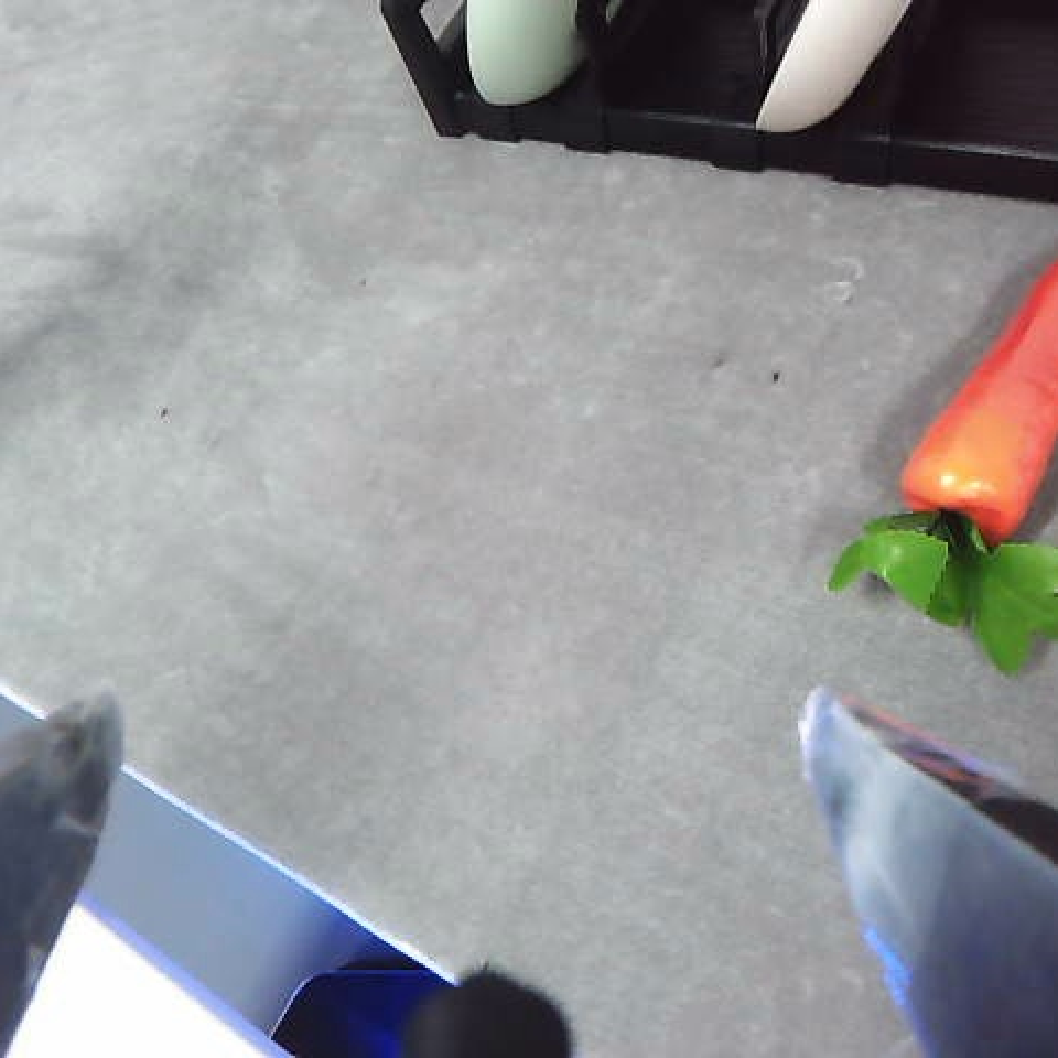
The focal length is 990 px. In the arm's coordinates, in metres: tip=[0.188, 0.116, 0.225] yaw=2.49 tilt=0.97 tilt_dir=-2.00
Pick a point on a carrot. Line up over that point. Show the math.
Carrot: at (979, 461)
Spot straight below the gripper: (675, 968)
Error right in the picture ≈ 0.115 m
Error up in the picture ≈ 0.137 m
Picture right, in the arm's axes = (cos(yaw), sin(yaw)) = (cos(2.49), sin(2.49)) = (-0.795, 0.606)
Picture up, in the arm's axes = (-sin(yaw), cos(yaw)) = (-0.606, -0.795)
Move = error right × picture right + error up × picture up = 0.115 × (-0.795, 0.606) + 0.137 × (-0.606, -0.795) = (-0.174, -0.039) m
New position = tip + move = (0.188, 0.116) + (-0.174, -0.039) = (0.014, 0.077) m
Distance to move = √((-0.174)² + (-0.039)²) = 0.178 m
Lined up before moving (within 0.02 m)? 0.178 ≥ 0.02, so no
